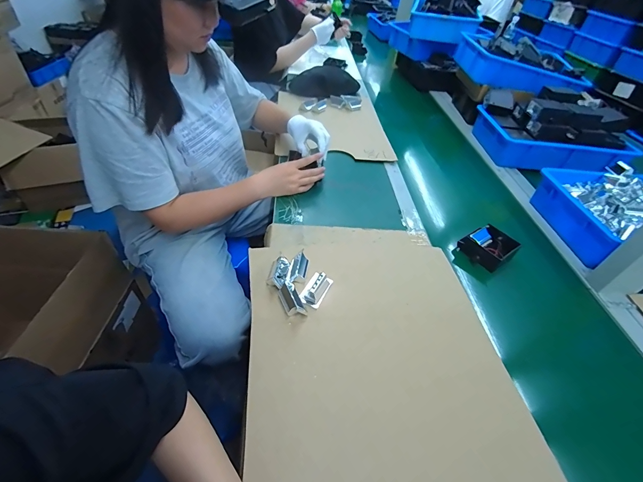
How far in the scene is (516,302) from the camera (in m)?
0.984

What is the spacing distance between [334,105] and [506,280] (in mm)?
838

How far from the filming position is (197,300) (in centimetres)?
68.0

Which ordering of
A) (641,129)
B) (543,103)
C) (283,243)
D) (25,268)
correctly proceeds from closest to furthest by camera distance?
(283,243)
(543,103)
(25,268)
(641,129)

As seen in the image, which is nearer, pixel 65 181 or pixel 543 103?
pixel 543 103

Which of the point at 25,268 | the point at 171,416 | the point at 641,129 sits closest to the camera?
the point at 171,416

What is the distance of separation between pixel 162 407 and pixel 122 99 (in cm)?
52.5

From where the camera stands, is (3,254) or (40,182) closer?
(3,254)

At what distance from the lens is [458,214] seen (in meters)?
1.297

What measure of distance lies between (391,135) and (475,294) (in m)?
0.949

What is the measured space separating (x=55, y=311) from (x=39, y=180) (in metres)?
1.257

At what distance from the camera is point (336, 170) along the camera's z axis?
90.9 centimetres

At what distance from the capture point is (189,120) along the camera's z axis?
2.283ft

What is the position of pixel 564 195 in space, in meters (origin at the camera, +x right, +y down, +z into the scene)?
(0.568, -0.106, 0.751)

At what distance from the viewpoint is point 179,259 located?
2.461ft

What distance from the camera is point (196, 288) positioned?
2.257 ft

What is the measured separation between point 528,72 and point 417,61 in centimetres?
50.2

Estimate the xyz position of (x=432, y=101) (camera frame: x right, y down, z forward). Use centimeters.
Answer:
(51.4, -64.4, 147.5)

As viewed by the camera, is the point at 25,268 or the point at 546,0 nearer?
the point at 25,268

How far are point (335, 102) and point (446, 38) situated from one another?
545mm

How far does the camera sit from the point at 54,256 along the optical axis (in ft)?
3.638

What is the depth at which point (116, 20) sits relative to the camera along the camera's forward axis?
58.0 centimetres

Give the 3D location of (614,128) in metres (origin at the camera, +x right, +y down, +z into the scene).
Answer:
(0.846, -0.325, 0.932)
